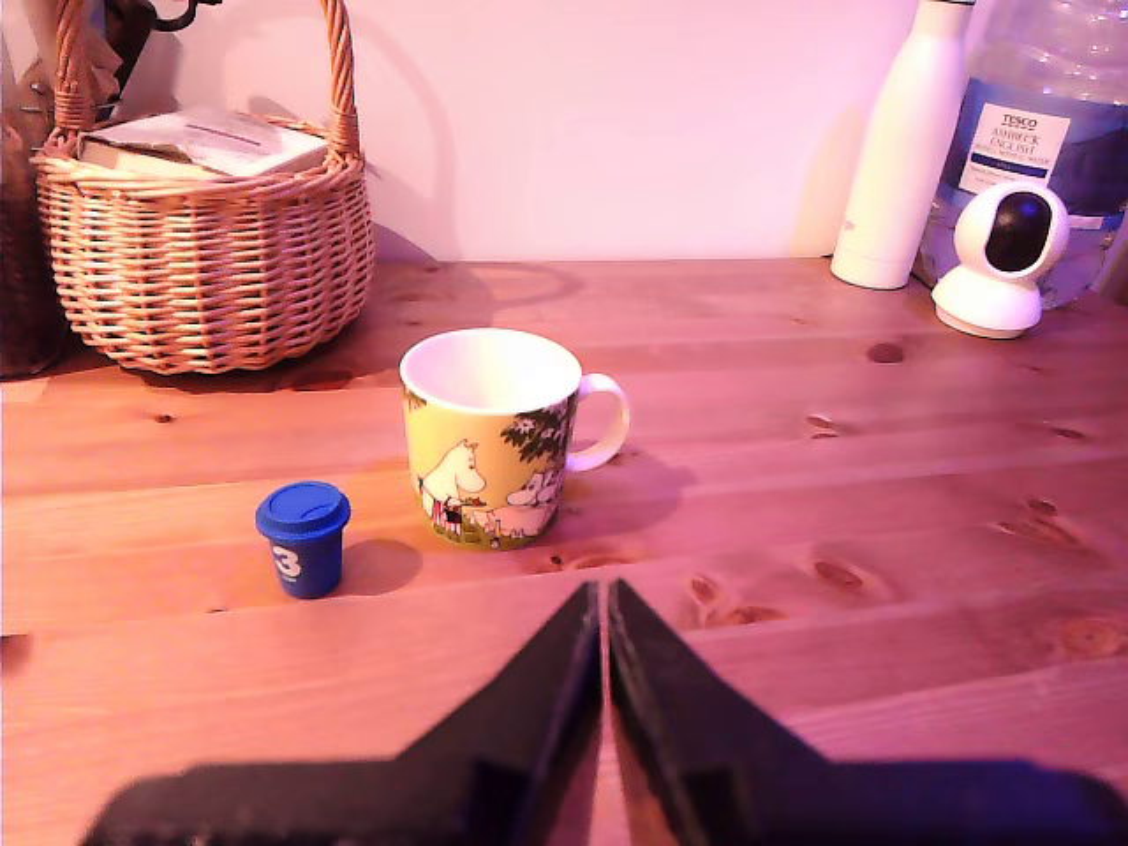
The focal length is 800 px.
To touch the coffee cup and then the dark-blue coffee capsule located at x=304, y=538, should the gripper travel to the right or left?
Left

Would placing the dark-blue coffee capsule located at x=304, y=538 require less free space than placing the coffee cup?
Yes

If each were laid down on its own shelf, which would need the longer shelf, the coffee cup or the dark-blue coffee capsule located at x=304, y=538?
The coffee cup

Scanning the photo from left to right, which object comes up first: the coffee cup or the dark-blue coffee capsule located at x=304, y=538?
The dark-blue coffee capsule

